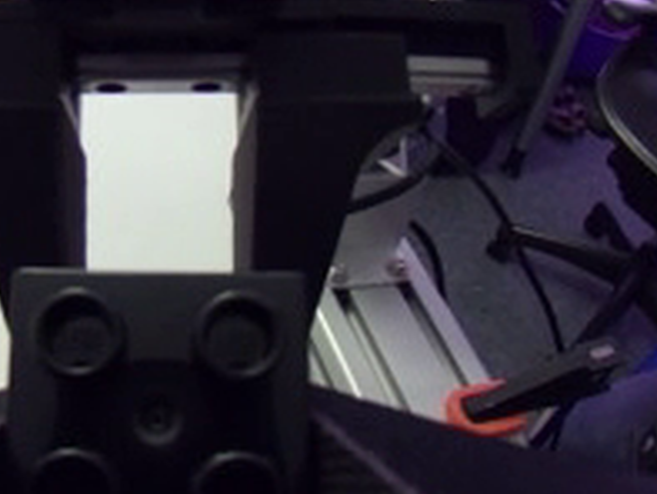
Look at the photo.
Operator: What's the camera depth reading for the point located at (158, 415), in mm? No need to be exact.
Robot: 83 millimetres
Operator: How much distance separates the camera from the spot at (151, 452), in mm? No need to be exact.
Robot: 83 millimetres
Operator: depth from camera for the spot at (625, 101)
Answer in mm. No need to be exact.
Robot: 1302 millimetres
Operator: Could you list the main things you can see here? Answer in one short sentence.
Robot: I can see black gripper parts, a bright white panel, a silver metal rail, an orange-and-black clamp-like object, a black cable and part of an office chair.
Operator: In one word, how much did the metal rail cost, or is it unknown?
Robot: Unknown
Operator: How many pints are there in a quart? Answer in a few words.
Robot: Two pints
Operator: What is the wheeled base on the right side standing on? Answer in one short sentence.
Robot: The wheeled base is standing on the grey floor.
